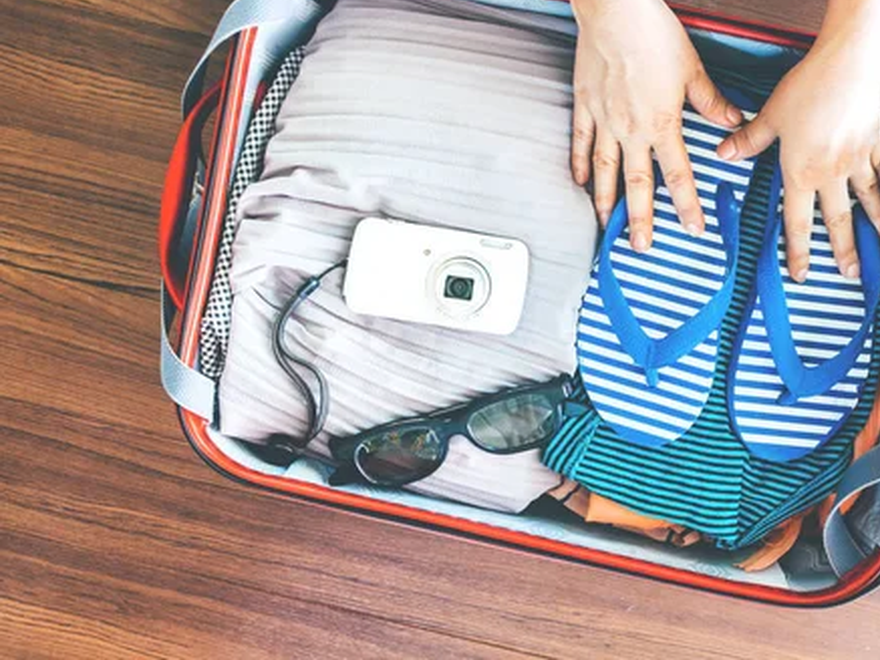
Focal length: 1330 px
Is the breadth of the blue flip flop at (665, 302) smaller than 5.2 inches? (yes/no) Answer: yes
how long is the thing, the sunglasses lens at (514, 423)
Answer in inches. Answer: ~2.2 inches
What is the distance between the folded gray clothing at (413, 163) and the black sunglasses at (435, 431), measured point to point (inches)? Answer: ~6.7 inches
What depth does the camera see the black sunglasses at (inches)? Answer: ~33.1 inches
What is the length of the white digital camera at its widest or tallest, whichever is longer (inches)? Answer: ~4.4 inches
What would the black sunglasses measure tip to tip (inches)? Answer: ~6.4 inches
